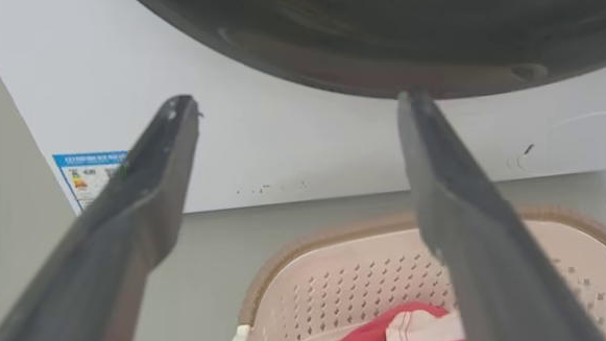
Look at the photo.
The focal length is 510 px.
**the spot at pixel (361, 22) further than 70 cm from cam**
no

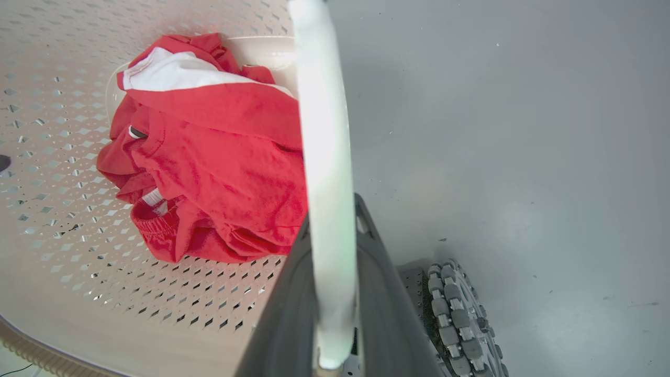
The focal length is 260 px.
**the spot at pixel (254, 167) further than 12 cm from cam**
yes

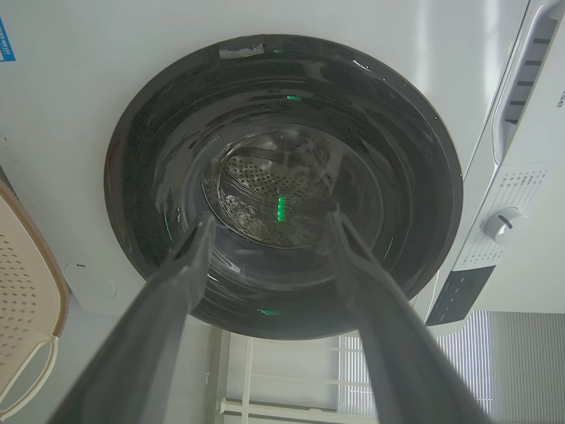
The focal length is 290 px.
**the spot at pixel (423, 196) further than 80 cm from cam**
no

